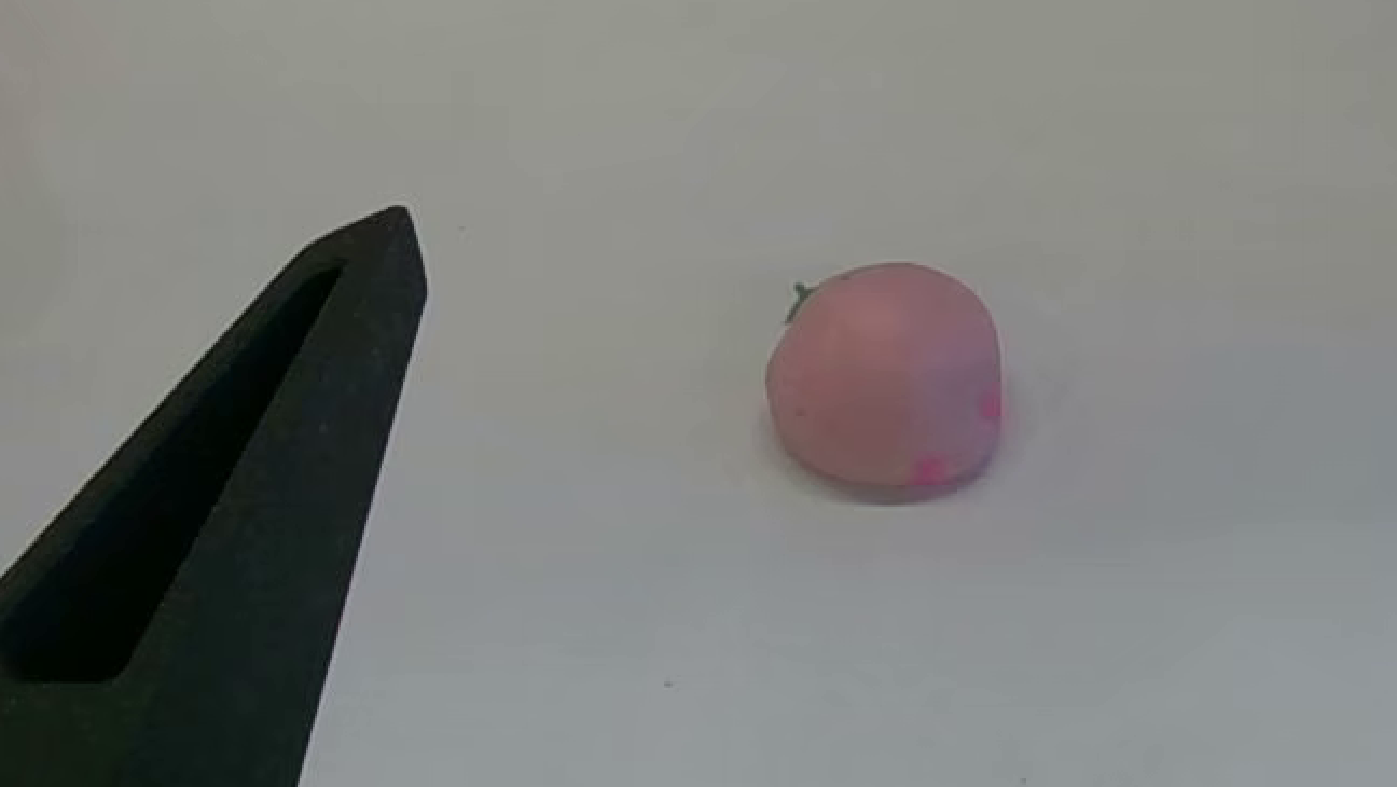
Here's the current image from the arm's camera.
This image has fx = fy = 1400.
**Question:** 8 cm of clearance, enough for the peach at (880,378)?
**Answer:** yes

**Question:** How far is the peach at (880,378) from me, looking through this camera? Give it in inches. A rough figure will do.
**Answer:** The peach at (880,378) lies at roughly 13 in from the camera.

